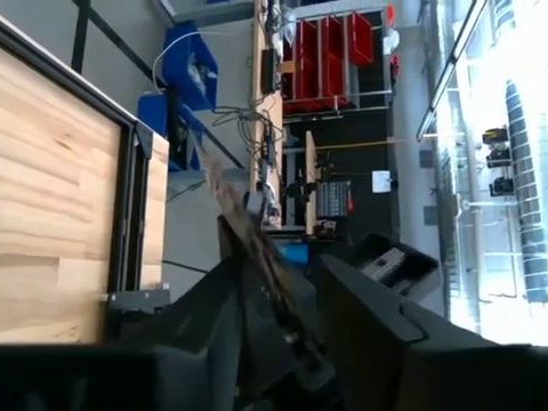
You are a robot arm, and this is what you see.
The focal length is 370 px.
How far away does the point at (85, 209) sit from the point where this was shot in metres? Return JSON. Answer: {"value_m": 0.6}
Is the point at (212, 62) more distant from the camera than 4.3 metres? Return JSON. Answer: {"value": false}
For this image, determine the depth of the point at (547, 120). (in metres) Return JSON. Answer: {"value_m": 3.6}
